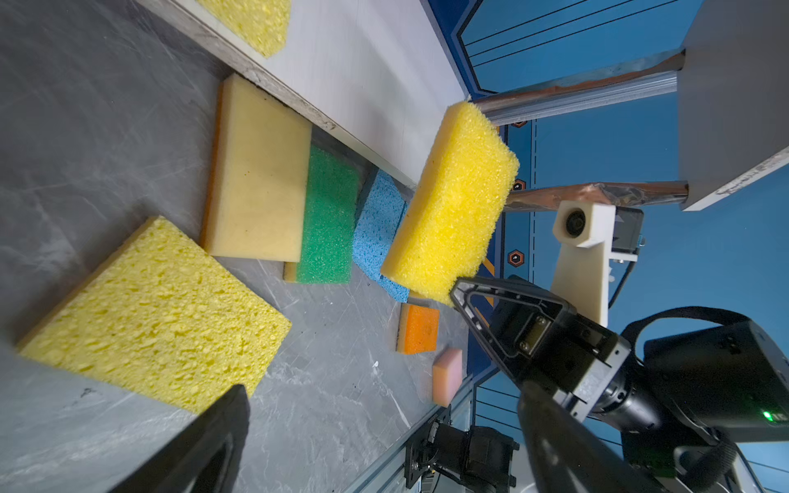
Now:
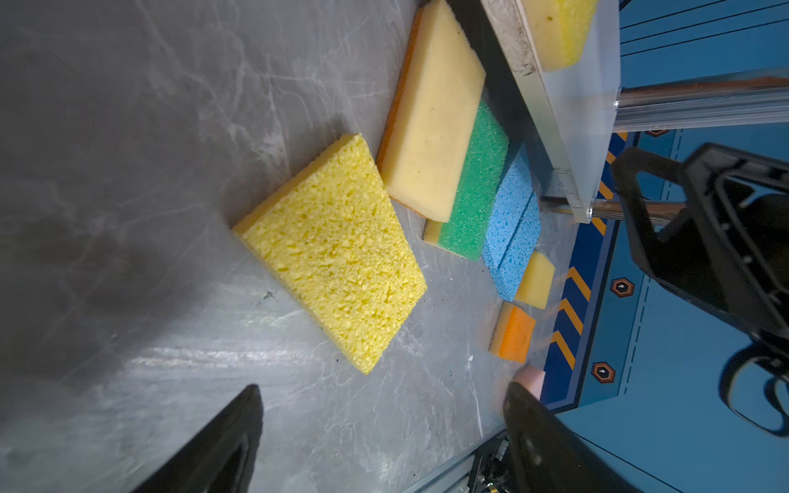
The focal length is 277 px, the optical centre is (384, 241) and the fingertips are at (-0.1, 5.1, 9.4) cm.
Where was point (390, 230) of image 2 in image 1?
[226, 290]
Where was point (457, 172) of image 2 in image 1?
[299, 215]
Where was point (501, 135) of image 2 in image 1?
[347, 169]
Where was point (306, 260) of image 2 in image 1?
[118, 350]
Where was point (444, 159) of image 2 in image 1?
[278, 209]
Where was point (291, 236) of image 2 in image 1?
[90, 335]
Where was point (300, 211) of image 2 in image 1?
[96, 308]
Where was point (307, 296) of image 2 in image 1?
[129, 382]
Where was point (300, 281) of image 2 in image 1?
[114, 371]
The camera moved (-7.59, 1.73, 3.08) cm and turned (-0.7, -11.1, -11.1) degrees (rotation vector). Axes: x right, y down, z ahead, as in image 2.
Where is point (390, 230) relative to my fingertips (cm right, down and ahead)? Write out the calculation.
Same point in image 1: (226, 290)
Lens distortion: small
Without the rotation = (226, 290) rotated by (0.7, 11.1, 11.1) degrees = (285, 259)
Parallax in x = 285 − 390 = -105 px
Pixels from centre = 285 − 384 = -99 px
Depth = (focal length × move right − pixels from centre × move ahead) ÷ parallax = (277 × (-7.59) − (-99) × 3.08) ÷ (-105) = (-2102.43 − (-304.92)) ÷ (-105) = -1797.51 ÷ (-105) = 17.1 cm
Right of the camera = (x − centre x) × depth ÷ focal length = (390 − 384) × 17.1 ÷ 277 = 0.4 cm
Down from the camera = (y − centre y) × depth ÷ focal length = (230 − 241) × 17.1 ÷ 277 = -0.7 cm
From the fingertips = (right, down, depth) − fingertips = (0.4, -0.7, 17.1) − (-0.1, 5.1, 9.4) = (0.5, -5.8, 7.7) cm
Would the fingertips close on that exact spot? no
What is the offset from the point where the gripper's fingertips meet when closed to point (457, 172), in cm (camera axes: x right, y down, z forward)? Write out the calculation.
Same point in image 1: (299, 215)
Lens distortion: small
Without the rotation = (299, 215) rotated by (0.7, 11.1, 11.1) degrees = (361, 202)
Parallax in x = 361 − 457 = -96 px
Pixels from centre = 361 − 384 = -23 px
Depth = (focal length × move right − pixels from centre × move ahead) ÷ parallax = (277 × (-7.59) − (-23) × 3.08) ÷ (-96) = (-2102.43 − (-70.84)) ÷ (-96) = -2031.59 ÷ (-96) = 21.2 cm
Right of the camera ≈ 5.6 cm
Down from the camera ≈ -5.0 cm
From the fingertips = (right, down, depth) − fingertips = (5.6, -5.0, 21.2) − (-0.1, 5.1, 9.4) = (5.7, -10.1, 11.8) cm
Would the fingertips close on that exact spot? no
